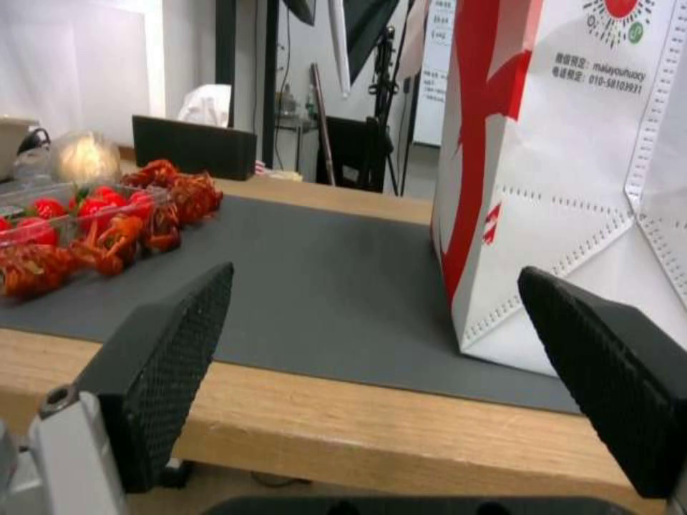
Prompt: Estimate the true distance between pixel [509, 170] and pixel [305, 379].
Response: 15.9 centimetres

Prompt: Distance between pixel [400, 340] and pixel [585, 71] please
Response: 17.2 centimetres

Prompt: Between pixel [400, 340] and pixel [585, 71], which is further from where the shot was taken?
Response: pixel [400, 340]

